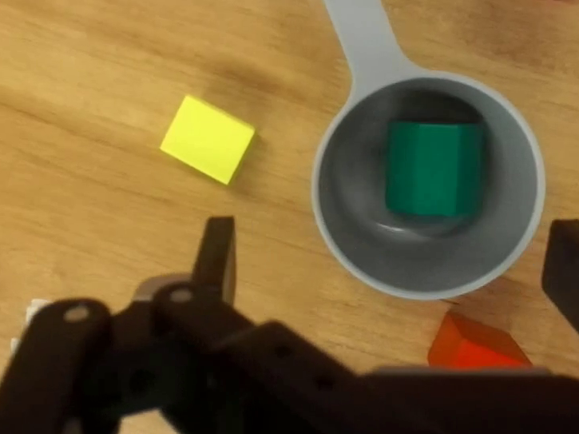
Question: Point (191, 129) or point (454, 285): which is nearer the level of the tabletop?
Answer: Point (191, 129).

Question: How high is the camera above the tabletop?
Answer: About 10.9 inches.

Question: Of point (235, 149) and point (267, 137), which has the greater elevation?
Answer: Point (235, 149).

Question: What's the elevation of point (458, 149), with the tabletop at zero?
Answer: About 1.6 inches.

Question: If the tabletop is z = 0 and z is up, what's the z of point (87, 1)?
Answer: About 0.0 inches.

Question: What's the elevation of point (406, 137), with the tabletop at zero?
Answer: About 1.4 inches.

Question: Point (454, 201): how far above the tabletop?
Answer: About 1.6 inches.

